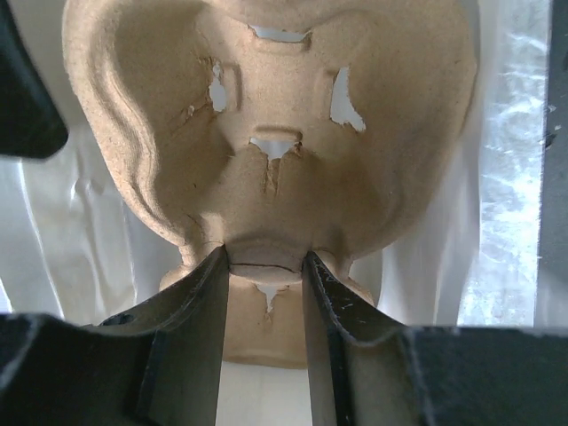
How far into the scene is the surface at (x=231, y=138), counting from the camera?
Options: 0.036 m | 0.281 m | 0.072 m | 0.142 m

0.142 m

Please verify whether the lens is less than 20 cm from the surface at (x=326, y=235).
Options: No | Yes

Yes

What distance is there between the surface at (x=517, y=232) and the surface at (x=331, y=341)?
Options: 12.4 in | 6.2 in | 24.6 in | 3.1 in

12.4 in

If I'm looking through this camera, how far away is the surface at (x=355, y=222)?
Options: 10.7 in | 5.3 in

5.3 in

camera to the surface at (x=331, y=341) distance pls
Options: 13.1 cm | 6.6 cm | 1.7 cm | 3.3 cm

6.6 cm

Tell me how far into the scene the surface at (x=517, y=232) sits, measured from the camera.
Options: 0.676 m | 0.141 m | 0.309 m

0.309 m

